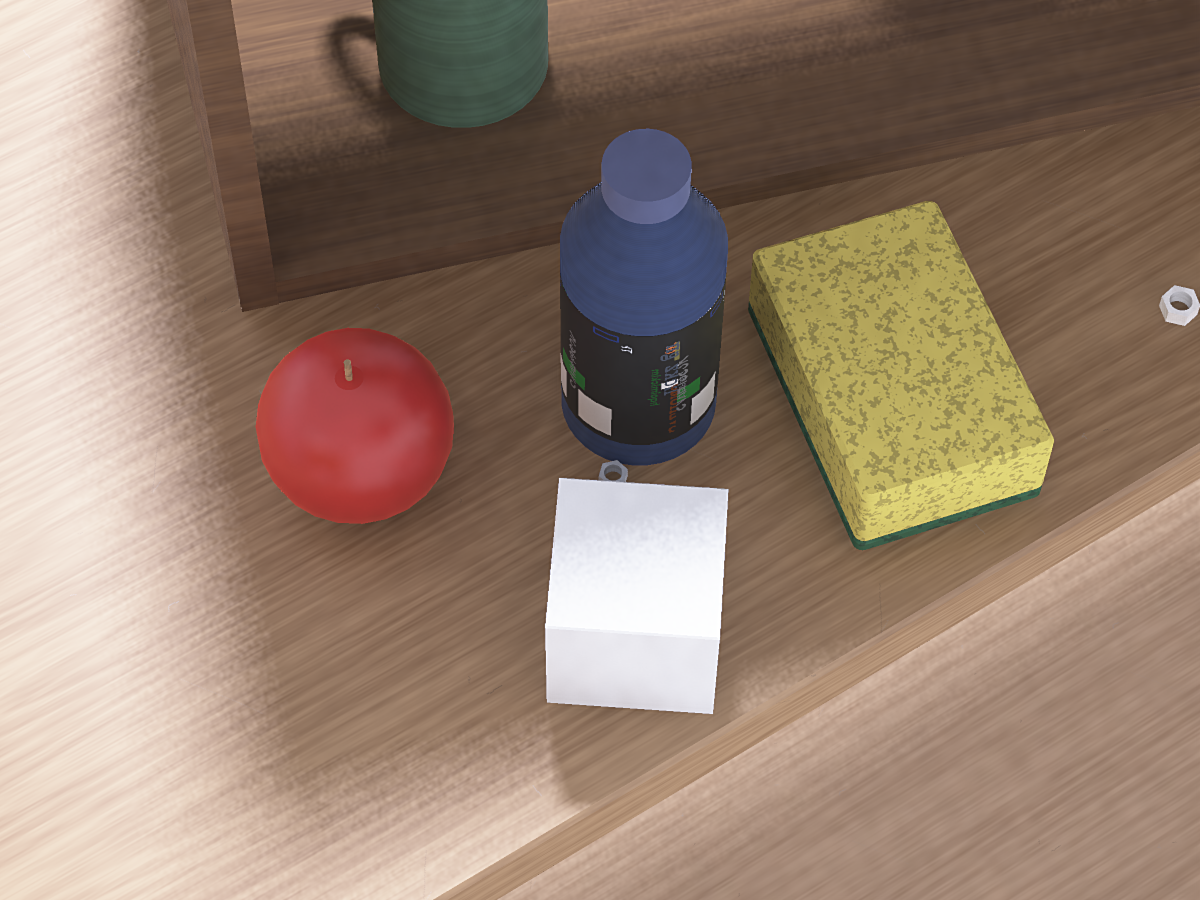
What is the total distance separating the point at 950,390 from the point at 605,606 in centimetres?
16.1

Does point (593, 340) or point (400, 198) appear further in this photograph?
point (400, 198)

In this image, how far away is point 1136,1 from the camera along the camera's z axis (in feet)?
3.92

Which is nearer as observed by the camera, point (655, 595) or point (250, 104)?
point (655, 595)

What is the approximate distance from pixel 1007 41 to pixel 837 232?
0.14 metres

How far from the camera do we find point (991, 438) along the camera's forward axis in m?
1.06

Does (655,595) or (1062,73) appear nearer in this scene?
(655,595)

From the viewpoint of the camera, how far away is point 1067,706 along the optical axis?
6.006 feet

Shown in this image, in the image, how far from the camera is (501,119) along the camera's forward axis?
1.16m

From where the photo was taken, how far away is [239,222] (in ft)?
3.55

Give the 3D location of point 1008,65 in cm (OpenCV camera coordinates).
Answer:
(16.3, -15.3, 117.7)

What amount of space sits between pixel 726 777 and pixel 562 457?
738 mm

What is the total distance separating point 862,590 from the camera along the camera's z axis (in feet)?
3.52

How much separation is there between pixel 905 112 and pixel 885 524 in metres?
0.19

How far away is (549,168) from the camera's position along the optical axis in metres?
1.15

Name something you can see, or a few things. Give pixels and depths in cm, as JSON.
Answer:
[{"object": "block", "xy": [635, 595], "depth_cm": 100.4}, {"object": "sponge", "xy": [898, 375], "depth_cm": 107.3}]

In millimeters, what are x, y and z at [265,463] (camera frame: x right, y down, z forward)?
(-120, 5, 1060)

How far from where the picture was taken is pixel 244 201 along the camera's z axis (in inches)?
42.22
